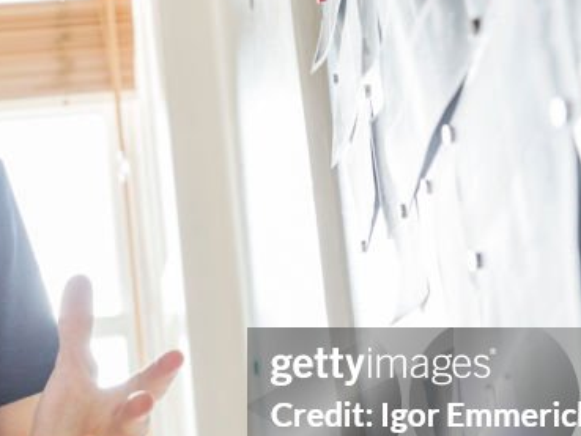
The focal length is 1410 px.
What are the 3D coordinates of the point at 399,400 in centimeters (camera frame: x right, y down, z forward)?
(7, 12, 98)

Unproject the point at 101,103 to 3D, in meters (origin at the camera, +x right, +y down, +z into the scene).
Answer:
(-0.33, -0.20, 2.49)

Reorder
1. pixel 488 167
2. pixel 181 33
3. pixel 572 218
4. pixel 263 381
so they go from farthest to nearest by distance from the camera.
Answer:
pixel 181 33, pixel 263 381, pixel 488 167, pixel 572 218

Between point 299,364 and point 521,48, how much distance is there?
679 millimetres

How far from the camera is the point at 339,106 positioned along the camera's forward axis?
110cm

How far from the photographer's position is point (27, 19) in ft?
7.99

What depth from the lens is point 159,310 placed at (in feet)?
7.94

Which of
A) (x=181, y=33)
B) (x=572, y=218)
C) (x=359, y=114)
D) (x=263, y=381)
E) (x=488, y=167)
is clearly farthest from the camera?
(x=181, y=33)

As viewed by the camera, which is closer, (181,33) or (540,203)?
(540,203)

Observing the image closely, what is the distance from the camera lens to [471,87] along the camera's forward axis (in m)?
0.73

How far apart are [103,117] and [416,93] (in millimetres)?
1734

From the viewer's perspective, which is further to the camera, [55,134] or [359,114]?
[55,134]

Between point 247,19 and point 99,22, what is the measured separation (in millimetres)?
725

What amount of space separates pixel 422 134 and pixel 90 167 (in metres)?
1.73

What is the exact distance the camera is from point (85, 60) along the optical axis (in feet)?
7.98

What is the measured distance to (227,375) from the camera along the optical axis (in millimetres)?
2099

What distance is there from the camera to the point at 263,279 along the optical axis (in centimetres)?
179

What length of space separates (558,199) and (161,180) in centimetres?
174

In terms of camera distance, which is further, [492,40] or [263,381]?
[263,381]

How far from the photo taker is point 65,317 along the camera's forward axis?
109cm

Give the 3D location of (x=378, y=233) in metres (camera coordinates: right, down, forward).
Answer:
(0.06, 0.01, 1.00)

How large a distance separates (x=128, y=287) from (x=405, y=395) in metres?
1.54

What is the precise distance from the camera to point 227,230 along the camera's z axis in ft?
7.10
